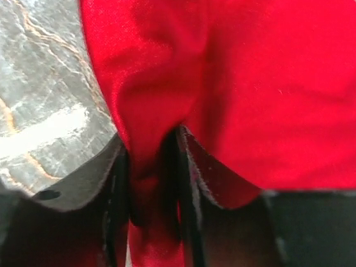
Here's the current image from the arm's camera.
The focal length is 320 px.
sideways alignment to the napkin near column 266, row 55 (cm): right: 5.3
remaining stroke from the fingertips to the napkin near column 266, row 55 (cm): 2.8
